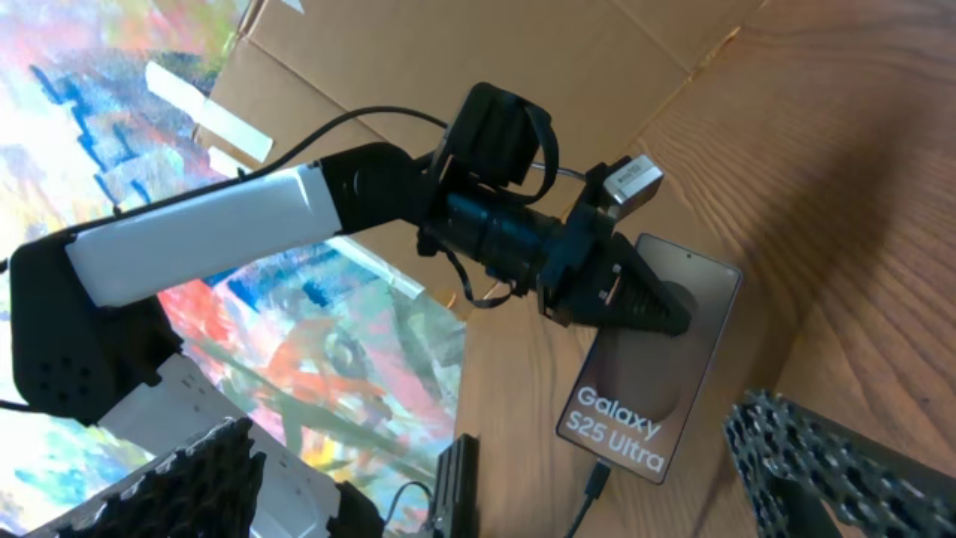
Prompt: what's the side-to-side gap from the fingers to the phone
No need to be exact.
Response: right: 11 centimeters

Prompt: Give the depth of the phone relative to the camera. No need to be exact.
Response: 32 centimeters

